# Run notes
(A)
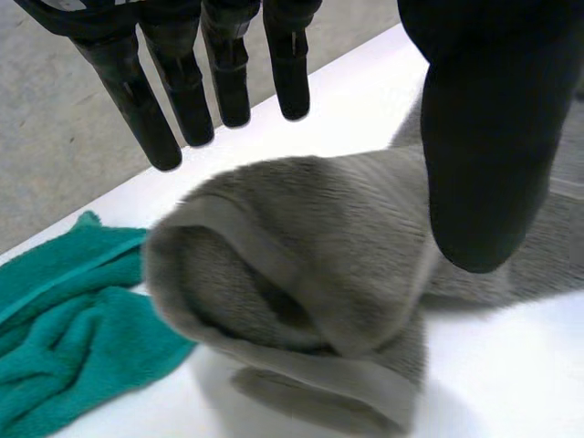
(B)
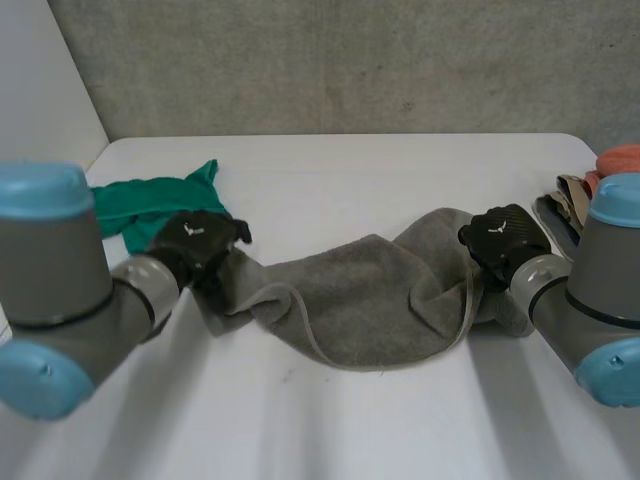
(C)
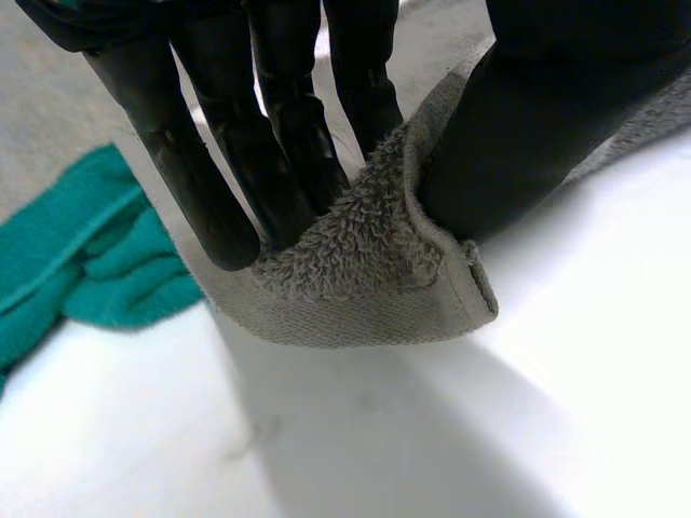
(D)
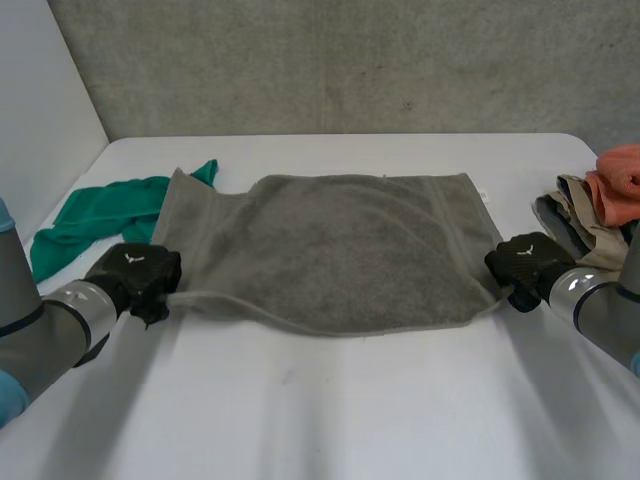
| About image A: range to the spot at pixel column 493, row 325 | 17.6 cm |
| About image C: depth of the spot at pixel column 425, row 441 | 14.3 cm |
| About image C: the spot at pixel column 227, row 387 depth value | 19.2 cm |
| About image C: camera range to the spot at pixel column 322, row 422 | 16.2 cm |
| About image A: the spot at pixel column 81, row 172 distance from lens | 59.8 cm |
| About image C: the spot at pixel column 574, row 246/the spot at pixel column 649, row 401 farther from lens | the spot at pixel column 574, row 246 |
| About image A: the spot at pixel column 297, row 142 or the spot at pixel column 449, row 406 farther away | the spot at pixel column 297, row 142 |
